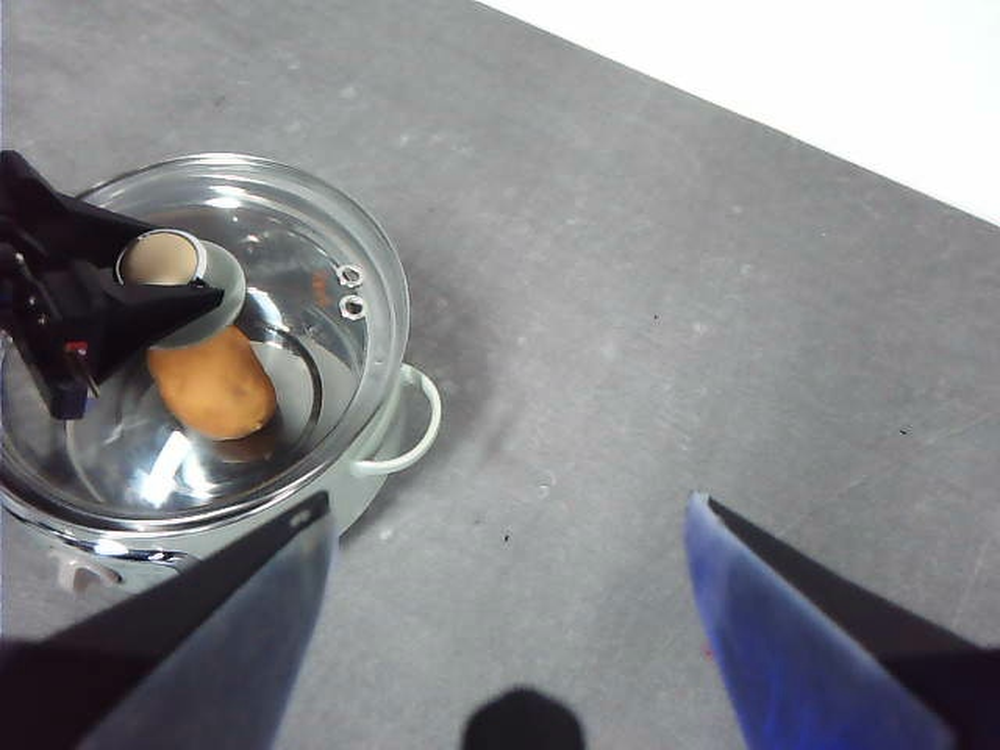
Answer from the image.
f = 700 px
**Question:** How far are the tips of the gripper jaws from the lid located at (283,235)?
**Answer:** 36.7 centimeters

**Question:** left or right for the orange-brown potato located at (213,388)
**Answer:** left

**Question:** What distance separates the orange-brown potato located at (213,388) from the camera?
**Answer:** 42.2 centimeters

**Question:** Is the gripper currently to the right of the pot located at (353,482), so that it must move left?
**Answer:** yes

**Question:** fingertips to the pot located at (353,482), forward component along the tool axis only?
**Answer:** 25.0 centimeters

